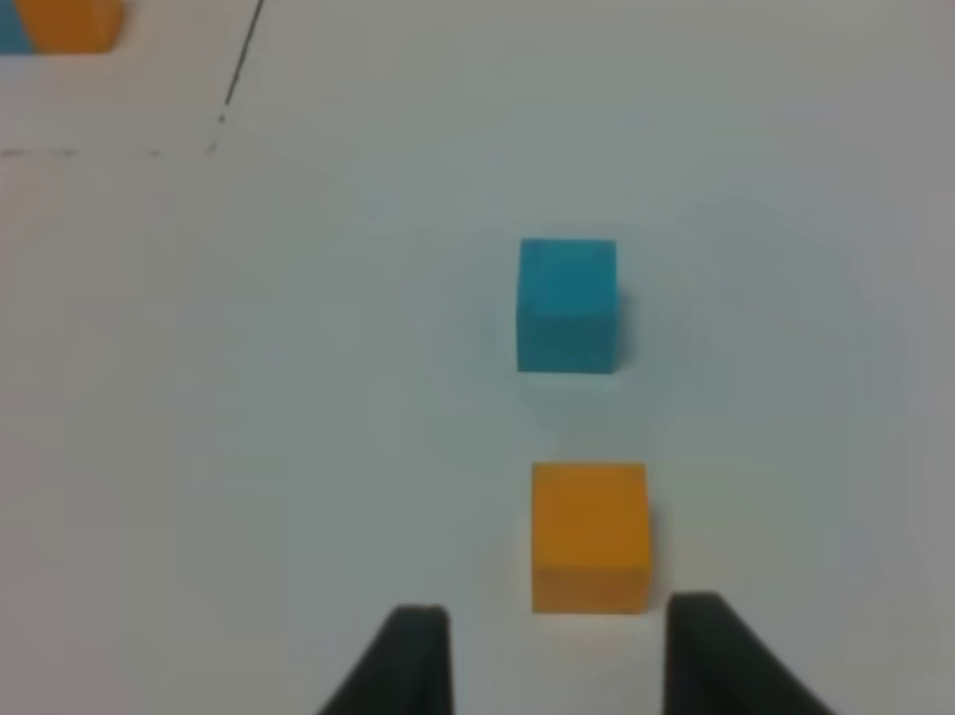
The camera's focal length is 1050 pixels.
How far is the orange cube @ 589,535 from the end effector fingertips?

233 mm

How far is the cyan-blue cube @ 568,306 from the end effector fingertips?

295 mm

